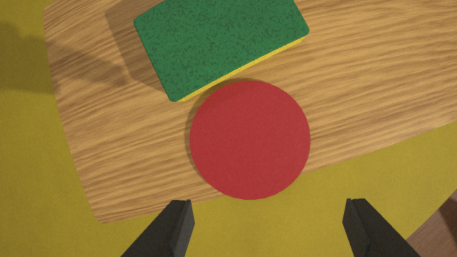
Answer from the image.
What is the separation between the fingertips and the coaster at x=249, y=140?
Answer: Around 108 mm, I'd say.
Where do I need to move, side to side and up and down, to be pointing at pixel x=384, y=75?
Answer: Just 108 mm to the right and 45 mm up.
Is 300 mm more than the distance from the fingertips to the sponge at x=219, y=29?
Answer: yep
